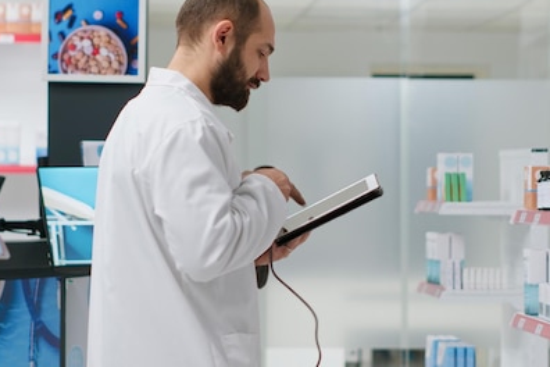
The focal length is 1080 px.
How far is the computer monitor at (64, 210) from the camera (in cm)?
314.5
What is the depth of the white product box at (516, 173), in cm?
540.6
